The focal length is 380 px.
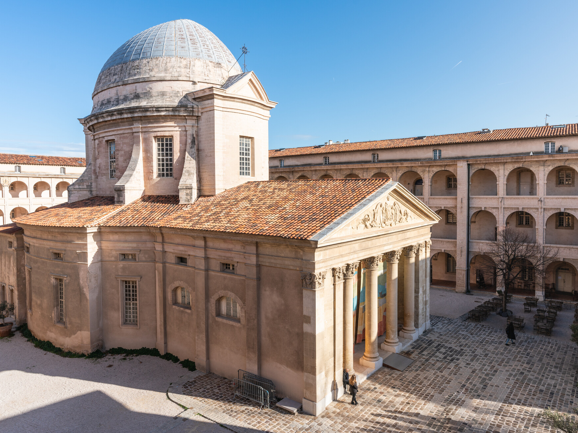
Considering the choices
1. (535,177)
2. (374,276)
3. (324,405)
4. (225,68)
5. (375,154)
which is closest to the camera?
(324,405)

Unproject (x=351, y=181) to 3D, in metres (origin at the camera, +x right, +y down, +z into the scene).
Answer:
(3.15, -1.76, 19.20)

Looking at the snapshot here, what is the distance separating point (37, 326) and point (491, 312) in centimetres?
3166

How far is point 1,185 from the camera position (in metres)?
53.8

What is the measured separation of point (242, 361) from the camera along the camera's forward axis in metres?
17.5

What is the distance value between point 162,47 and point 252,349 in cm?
2032

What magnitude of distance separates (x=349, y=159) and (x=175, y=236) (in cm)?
2701

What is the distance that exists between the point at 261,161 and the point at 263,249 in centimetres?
1078

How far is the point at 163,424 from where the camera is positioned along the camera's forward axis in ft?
48.2

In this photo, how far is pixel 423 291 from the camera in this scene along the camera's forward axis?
24074mm

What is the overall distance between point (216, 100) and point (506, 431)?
21441mm

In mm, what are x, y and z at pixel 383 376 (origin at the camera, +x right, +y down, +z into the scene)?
(4600, 7804, 18431)

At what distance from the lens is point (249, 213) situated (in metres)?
18.4

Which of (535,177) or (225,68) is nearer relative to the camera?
(225,68)

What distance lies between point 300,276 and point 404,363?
861 cm

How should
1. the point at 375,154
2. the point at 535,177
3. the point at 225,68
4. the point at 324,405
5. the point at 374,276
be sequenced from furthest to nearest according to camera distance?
the point at 375,154 → the point at 535,177 → the point at 225,68 → the point at 374,276 → the point at 324,405

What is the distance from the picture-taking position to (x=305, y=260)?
1494cm

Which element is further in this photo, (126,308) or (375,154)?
(375,154)

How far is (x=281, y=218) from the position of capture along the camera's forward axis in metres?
16.8

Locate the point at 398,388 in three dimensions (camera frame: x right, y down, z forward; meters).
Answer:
(4.96, 7.85, 17.22)

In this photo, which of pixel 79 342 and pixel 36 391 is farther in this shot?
pixel 79 342

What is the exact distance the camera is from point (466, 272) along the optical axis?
35932 millimetres

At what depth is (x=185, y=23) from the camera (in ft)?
89.4
